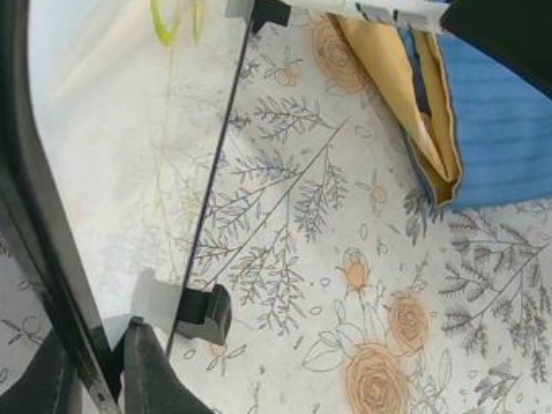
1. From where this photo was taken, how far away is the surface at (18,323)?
Maybe 22.7 cm.
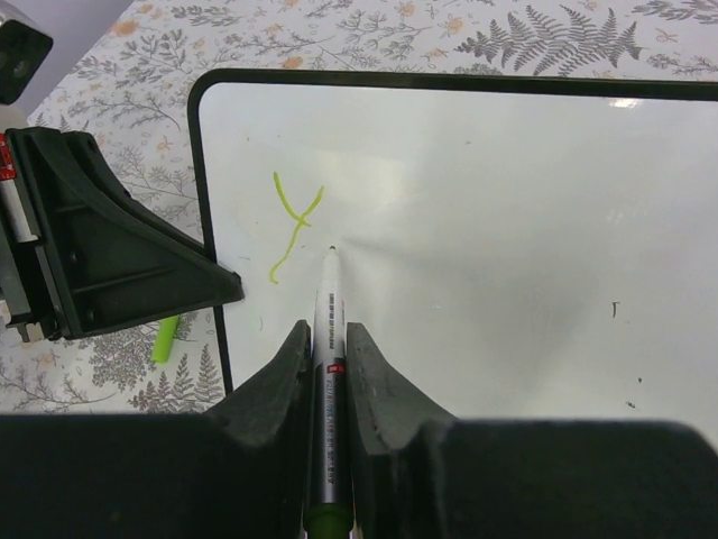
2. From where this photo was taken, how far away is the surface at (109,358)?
Maybe 36.9 cm.
